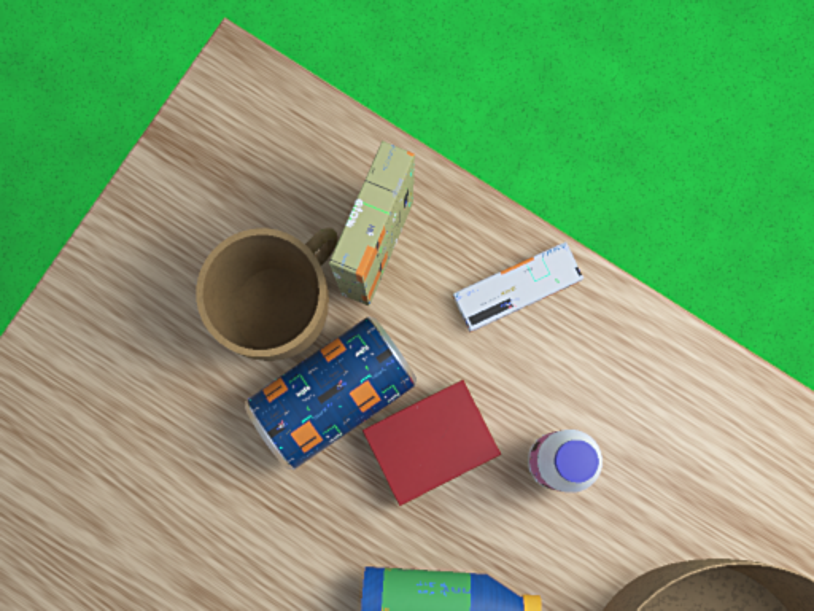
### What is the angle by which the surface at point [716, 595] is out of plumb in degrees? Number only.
90

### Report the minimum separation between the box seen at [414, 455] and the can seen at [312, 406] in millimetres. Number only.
5

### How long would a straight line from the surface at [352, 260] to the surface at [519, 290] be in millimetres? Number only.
190

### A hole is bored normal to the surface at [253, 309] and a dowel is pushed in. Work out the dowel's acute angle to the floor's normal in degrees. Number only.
0

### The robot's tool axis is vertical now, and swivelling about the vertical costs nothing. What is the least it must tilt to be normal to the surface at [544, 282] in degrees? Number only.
0

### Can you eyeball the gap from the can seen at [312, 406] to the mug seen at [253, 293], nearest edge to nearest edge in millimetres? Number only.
6

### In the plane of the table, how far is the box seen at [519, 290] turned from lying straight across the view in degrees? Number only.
25

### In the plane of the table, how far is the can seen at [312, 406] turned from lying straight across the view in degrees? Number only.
35

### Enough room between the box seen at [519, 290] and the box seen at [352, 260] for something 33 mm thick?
Yes.

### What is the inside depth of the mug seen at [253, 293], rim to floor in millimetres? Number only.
103

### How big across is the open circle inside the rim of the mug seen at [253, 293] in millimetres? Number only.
85

